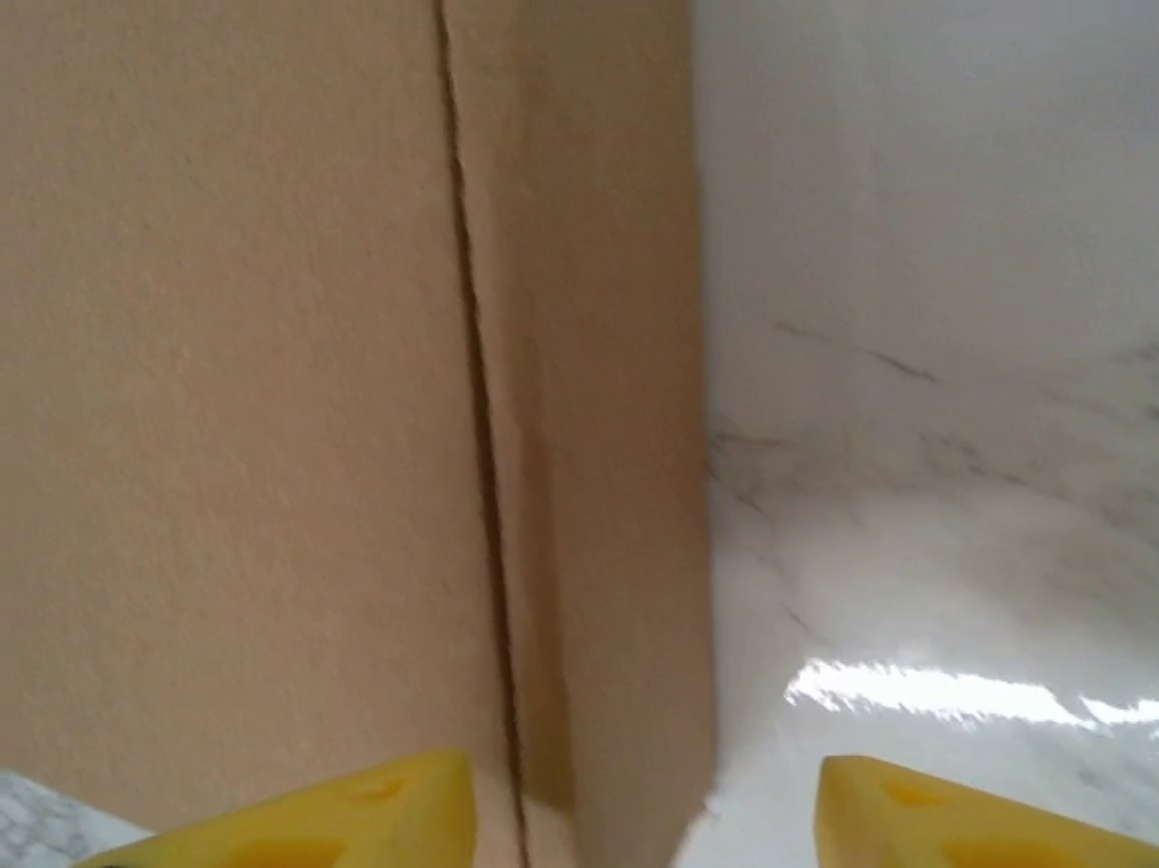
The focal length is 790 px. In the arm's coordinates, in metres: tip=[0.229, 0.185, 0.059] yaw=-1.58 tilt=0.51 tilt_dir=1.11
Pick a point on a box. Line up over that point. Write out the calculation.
Box: at (349, 265)
Spot straight below the gripper: (776, 643)
Gap right in the picture ≈ -0.038 m
Gap up in the picture ≈ 0.061 m
Picture right, in the arm's axes = (cos(yaw), sin(yaw)) = (cos(-1.58), sin(-1.58)) = (-0.009, -1.000)
Picture up, in the arm's axes = (-sin(yaw), cos(yaw)) = (1.000, -0.009)
Move = gap right × picture right + gap up × picture up = -0.038 × (-0.009, -1.000) + 0.061 × (1.000, -0.009) = (0.061, 0.037) m
New position = tip + move = (0.229, 0.185) + (0.061, 0.037) = (0.290, 0.222) m
Distance to move = √(0.061² + 0.037²) = 0.071 m
Lined up to begin with (within 0.02 m)? 0.071 ≥ 0.02, so no
